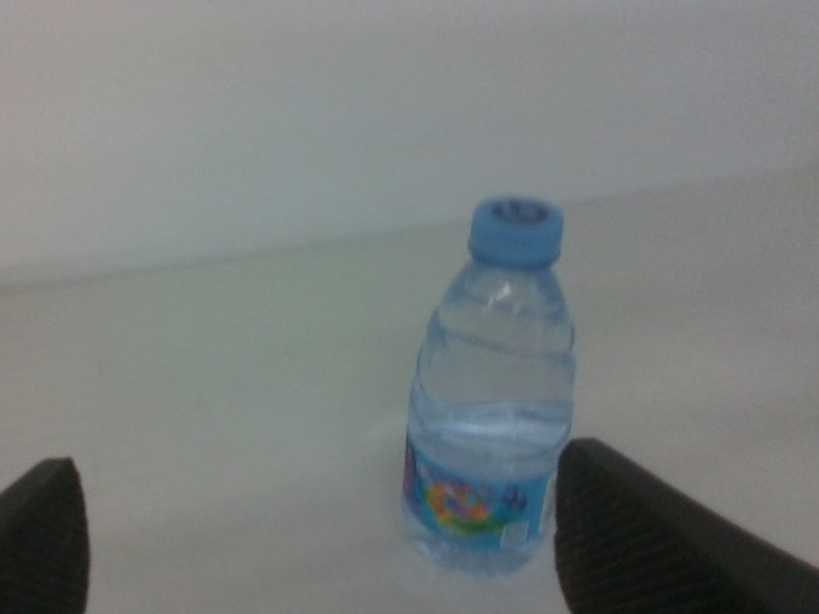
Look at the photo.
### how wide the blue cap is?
Around 3.0 centimeters, I'd say.

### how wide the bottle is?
Something like 6.0 centimeters.

